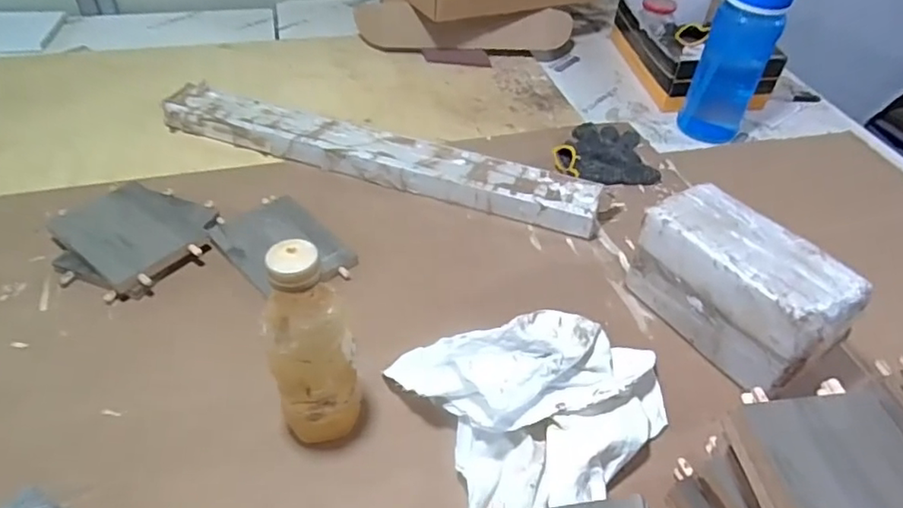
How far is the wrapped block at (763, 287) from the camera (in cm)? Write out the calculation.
Edges: (644, 213), (838, 343)
True span ≈ 25.2 cm
Span in pixels = √((838 - 644)² + (343 - 213)²) = 234 px
Focal length ≈ 590 px
Distance = focal length × true span / span in pixels = 590 × 25.2 / 234 = 63.5 cm
